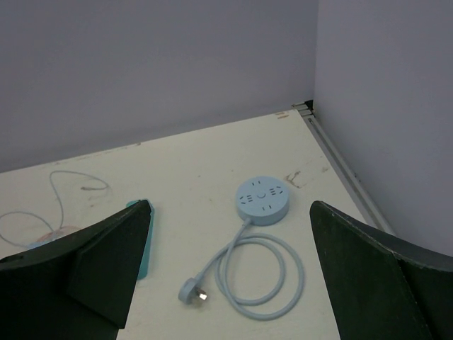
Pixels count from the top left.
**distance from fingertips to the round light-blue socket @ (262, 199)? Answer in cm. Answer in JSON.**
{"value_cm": 37.1}

